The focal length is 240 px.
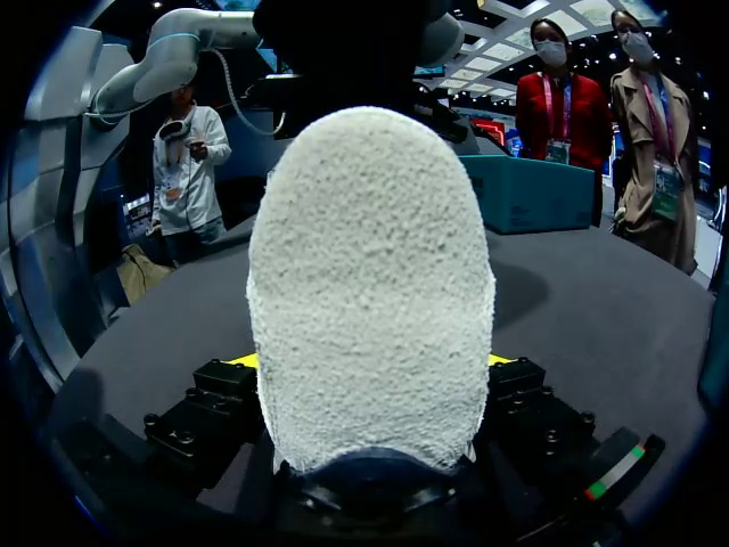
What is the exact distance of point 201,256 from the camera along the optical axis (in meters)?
0.40

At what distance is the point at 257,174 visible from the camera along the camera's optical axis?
2313mm

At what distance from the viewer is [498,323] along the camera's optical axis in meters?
0.18

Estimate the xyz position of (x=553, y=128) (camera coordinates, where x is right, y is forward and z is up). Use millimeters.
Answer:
(682, 599, 502)

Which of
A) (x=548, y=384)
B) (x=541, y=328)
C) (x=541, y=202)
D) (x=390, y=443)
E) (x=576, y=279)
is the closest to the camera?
(x=390, y=443)

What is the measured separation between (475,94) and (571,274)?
21.271ft

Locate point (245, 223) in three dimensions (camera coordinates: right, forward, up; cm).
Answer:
(-38.0, 66.1, 11.9)

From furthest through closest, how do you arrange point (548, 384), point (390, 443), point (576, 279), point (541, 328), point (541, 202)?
point (541, 202) → point (576, 279) → point (541, 328) → point (548, 384) → point (390, 443)

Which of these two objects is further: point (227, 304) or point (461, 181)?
point (227, 304)

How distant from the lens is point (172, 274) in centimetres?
32.9

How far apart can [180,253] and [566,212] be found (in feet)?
5.09

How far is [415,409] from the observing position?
5.1 cm

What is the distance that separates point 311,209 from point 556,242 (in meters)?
0.44

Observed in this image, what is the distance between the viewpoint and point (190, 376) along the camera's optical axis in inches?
5.19

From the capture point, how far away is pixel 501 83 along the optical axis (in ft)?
14.08

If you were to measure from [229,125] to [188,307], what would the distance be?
2.80m

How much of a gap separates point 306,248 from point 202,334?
0.21 meters

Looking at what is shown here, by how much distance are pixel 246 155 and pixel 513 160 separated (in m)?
2.67

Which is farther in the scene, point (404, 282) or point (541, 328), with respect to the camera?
point (541, 328)

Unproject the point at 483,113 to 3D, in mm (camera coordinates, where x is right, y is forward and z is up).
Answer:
(2802, 4657, 3700)

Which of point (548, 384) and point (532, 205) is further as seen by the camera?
point (532, 205)

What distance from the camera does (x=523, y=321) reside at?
17.1cm

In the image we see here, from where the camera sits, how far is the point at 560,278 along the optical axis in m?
0.23
